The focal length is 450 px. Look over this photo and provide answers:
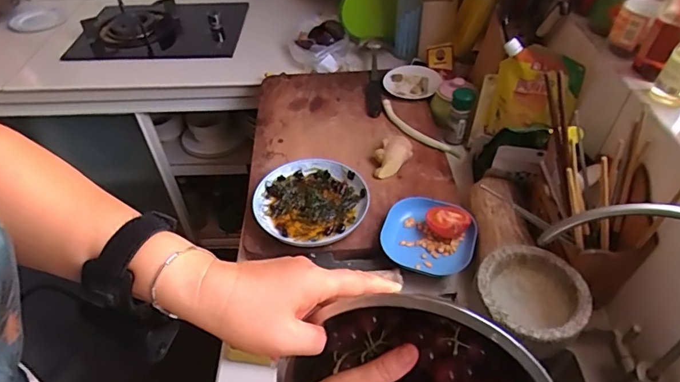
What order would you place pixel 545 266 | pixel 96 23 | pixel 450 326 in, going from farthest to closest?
pixel 96 23
pixel 545 266
pixel 450 326

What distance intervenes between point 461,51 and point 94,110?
921mm

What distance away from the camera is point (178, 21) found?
1282 mm

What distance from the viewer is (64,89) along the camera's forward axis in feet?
3.799

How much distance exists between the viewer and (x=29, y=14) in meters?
1.348

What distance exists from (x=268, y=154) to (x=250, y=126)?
52.4cm

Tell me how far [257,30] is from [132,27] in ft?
1.106

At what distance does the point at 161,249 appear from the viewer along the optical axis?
298 mm

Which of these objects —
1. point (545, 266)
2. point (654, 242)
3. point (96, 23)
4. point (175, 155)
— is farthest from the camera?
point (175, 155)

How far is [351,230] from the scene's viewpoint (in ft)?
2.180

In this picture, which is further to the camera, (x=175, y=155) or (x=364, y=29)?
(x=175, y=155)

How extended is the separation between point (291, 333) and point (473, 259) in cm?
37.6

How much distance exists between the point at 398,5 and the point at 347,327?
90.5 cm

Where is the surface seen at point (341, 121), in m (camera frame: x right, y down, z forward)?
(0.004, -0.138, 0.880)

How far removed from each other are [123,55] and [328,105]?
0.663m

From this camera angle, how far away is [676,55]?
0.484 meters

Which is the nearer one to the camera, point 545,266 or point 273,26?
point 545,266

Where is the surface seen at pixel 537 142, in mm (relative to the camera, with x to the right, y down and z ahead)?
(270, -67, 613)

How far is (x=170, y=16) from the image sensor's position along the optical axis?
1.284 metres

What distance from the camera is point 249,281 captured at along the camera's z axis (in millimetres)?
301

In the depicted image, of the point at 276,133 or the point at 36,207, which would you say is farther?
the point at 276,133

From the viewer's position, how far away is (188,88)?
1.117 meters

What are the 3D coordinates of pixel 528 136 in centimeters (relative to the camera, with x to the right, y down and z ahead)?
(25.8, -7.5, 61.2)
